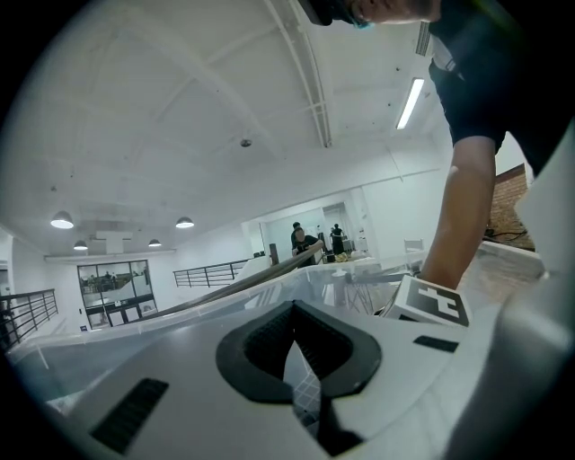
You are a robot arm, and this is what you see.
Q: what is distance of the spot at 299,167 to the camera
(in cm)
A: Around 329.1 centimetres.
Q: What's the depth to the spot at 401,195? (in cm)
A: Around 258.3 centimetres.
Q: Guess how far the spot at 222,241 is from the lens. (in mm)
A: Around 4482 millimetres.
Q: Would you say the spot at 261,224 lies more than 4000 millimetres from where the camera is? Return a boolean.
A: True
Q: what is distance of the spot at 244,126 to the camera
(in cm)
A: Around 220.7 centimetres.
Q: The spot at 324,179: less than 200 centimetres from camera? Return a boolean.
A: False
